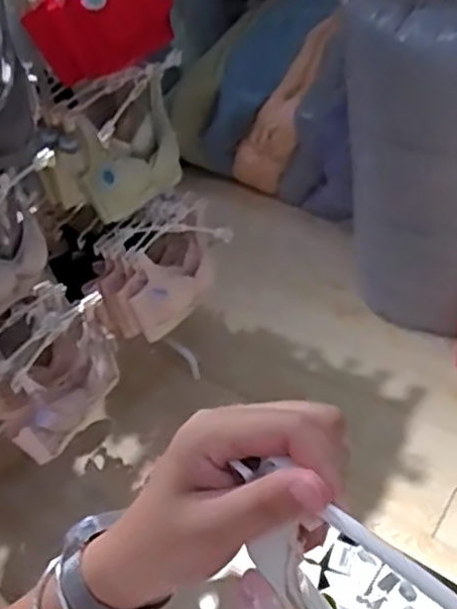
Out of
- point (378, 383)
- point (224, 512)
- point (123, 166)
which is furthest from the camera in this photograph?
point (378, 383)

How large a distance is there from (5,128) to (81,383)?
594mm

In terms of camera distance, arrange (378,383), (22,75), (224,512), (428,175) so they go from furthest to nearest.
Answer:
(378,383) > (428,175) > (22,75) > (224,512)

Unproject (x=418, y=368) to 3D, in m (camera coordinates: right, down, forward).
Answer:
(0.502, 0.171, 1.852)

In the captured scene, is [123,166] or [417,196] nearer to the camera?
[123,166]

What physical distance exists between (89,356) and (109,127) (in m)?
0.456

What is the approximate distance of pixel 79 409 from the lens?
1.425 metres

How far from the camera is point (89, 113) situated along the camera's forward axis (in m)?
1.379

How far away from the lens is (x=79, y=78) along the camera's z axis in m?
1.275

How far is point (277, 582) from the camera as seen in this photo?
288 millimetres

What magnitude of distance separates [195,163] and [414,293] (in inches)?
35.59

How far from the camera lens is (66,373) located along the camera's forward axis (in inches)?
59.27

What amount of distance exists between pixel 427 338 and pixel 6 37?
1317 millimetres

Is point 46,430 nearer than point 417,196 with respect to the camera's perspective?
Yes

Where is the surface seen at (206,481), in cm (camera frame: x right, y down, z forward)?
(-0.9, 7.4, 29.0)

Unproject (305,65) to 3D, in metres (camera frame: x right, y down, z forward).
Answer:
(0.240, -0.739, 2.235)

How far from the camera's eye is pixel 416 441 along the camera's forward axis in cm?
172.6

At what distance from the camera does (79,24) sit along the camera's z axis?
3.862ft

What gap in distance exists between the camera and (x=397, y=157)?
168.8 centimetres

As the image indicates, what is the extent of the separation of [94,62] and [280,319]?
1.049 m

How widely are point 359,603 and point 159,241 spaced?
89.4 cm

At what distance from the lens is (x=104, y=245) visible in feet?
5.108
